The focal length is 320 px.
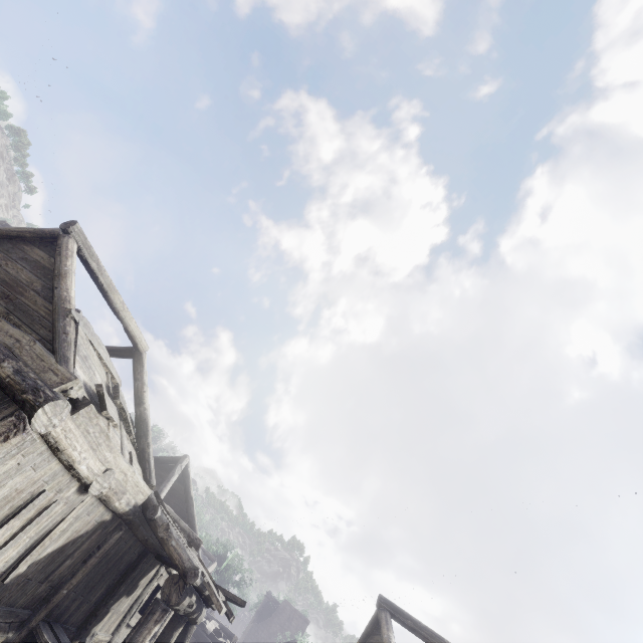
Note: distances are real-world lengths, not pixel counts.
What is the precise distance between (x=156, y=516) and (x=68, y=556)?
1.82 metres

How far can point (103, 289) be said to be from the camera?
9.90m

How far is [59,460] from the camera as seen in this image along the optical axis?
5832 millimetres

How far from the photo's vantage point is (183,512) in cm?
1641

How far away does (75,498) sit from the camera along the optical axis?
656cm

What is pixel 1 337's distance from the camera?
19.9ft

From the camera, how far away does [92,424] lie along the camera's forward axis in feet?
20.2

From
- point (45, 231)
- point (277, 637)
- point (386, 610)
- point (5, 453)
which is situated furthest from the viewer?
point (277, 637)

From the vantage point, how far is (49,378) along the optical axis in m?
5.61

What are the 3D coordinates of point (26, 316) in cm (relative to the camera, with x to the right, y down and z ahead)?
(-612, -9, 668)

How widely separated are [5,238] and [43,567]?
310 inches

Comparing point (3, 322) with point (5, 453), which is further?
point (3, 322)

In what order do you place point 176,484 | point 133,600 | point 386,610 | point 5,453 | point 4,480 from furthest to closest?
point 176,484
point 386,610
point 133,600
point 4,480
point 5,453

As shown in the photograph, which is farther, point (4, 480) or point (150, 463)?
point (150, 463)

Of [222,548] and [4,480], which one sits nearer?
[4,480]

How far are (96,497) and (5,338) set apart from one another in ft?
12.6

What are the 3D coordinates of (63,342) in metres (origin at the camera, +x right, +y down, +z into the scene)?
(-5.01, 0.40, 6.25)

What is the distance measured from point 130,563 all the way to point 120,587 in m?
0.60

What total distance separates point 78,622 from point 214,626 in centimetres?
1889

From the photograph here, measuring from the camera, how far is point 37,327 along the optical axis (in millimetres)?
6512

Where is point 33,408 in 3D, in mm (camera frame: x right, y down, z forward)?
(-4526, 1366, 5055)

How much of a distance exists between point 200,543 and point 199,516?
5613cm

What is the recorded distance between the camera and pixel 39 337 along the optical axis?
6344mm
